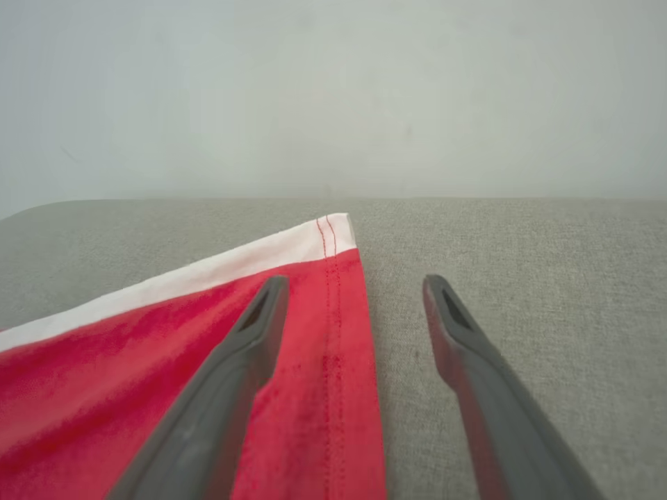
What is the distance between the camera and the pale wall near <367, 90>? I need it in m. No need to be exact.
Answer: 0.35 m.
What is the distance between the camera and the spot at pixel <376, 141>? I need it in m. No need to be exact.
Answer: 0.37 m.
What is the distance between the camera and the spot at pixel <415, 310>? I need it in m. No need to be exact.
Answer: 0.15 m.
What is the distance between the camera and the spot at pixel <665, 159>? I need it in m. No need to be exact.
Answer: 0.26 m.
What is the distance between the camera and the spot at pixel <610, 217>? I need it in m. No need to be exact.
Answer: 0.16 m.
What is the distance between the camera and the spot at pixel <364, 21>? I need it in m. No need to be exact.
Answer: 0.31 m.
